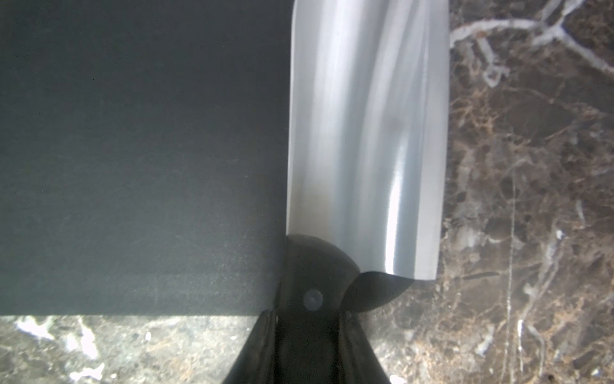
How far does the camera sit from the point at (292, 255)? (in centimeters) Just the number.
9.3
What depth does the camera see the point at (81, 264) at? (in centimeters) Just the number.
9.7
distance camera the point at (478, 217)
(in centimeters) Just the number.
10.6
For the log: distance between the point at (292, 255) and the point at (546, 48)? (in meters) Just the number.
0.146
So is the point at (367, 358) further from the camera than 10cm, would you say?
no
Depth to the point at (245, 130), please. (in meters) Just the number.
0.094
